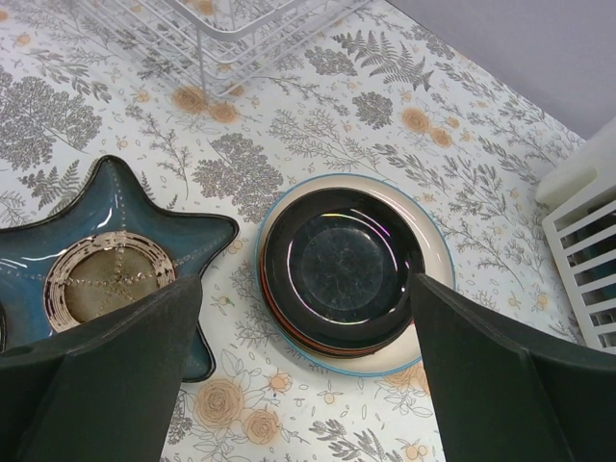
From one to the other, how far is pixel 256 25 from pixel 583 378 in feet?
1.227

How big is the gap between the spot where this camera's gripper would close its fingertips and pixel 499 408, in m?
0.083

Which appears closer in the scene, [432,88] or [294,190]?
[294,190]

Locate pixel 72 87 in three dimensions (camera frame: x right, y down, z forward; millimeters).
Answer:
(-257, -162, 408)

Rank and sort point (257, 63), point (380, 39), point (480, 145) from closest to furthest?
point (257, 63)
point (480, 145)
point (380, 39)

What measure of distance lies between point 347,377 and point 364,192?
175 millimetres

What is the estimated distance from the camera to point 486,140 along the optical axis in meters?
0.520

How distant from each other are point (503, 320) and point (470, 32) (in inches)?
24.45

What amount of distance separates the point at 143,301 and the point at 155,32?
463 millimetres

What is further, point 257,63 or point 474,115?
point 474,115

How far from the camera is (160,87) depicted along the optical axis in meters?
0.434

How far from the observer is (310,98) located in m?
0.477

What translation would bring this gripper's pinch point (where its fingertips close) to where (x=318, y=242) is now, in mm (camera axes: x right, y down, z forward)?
(10, -13, 205)

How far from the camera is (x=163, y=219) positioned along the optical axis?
0.342 m

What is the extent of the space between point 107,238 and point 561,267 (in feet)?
1.615

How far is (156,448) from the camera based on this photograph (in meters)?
0.107

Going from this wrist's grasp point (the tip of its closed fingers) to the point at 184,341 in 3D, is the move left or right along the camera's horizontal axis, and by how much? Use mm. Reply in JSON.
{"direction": "left", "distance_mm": 41}

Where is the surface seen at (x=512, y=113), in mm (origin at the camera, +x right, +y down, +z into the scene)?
(303, -181, 555)

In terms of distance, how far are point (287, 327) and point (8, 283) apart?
226mm

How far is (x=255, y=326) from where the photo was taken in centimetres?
35.2

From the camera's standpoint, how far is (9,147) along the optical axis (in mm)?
366

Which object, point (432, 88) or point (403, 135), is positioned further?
point (432, 88)

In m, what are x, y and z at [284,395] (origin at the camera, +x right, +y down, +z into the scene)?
(-0.021, 0.142, 0.335)

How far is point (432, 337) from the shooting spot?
4.79 inches

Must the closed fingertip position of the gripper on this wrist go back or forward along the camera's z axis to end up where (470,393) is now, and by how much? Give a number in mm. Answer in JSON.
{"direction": "back", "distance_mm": 55}

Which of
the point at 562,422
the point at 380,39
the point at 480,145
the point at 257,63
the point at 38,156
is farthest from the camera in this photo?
the point at 380,39

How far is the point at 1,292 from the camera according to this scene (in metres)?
0.290
